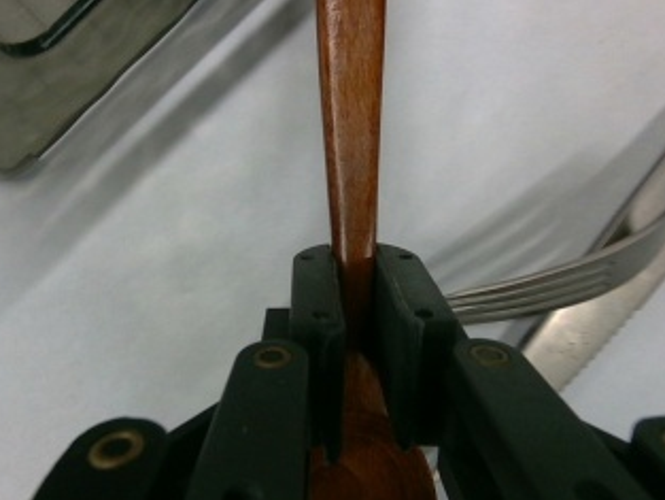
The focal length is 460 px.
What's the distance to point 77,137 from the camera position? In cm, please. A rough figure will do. 12 cm
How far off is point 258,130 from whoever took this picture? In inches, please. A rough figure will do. 5 in
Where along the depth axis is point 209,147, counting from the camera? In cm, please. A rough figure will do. 12 cm
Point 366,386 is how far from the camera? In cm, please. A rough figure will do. 9 cm
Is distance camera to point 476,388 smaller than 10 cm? yes
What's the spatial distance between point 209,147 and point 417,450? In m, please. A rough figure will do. 0.09 m
